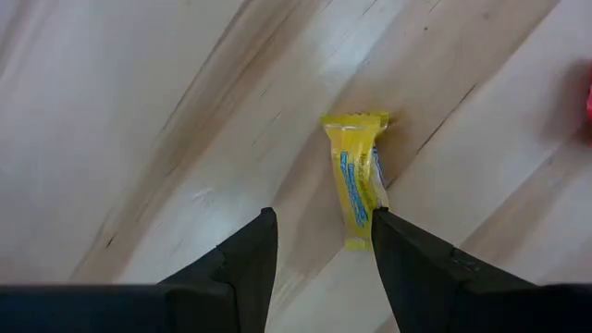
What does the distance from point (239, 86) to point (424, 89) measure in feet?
0.23

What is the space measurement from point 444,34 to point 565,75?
0.176 feet

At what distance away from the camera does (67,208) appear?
121mm

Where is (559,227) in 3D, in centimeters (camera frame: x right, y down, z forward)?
(12.4, 2.7, 14.1)

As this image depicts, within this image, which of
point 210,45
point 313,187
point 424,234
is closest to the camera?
point 424,234

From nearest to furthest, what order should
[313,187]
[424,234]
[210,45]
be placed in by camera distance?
[424,234] → [210,45] → [313,187]

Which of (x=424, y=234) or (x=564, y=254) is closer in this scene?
(x=424, y=234)

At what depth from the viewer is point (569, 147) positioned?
127 mm

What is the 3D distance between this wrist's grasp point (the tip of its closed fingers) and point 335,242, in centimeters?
3.0

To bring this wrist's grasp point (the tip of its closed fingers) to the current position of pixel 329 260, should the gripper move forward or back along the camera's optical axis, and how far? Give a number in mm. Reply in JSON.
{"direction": "forward", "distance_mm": 29}

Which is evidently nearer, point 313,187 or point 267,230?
point 267,230

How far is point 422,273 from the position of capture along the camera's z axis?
71 mm

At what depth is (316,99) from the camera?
11.3cm

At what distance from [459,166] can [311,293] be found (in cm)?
8.9

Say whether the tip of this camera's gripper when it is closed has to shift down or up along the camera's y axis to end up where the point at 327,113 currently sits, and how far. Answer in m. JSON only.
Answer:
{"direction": "up", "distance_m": 0.041}

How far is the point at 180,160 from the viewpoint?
11.8 centimetres

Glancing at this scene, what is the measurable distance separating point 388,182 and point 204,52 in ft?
0.29

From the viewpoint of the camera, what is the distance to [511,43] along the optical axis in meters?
0.11

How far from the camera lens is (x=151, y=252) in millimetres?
131

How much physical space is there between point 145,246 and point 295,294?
0.236 ft

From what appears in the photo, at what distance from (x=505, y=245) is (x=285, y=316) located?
11.2 cm

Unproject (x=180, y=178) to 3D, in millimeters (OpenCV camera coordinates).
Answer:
(-47, 4, 120)

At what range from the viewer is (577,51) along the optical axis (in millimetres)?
114

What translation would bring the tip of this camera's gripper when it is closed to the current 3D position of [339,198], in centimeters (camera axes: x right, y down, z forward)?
(0.6, -0.8, 0.7)

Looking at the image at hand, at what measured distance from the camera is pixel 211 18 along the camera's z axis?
0.334 feet

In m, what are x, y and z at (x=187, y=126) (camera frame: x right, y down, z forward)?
(-0.042, -0.016, 0.113)

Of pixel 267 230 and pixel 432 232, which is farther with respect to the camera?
pixel 432 232
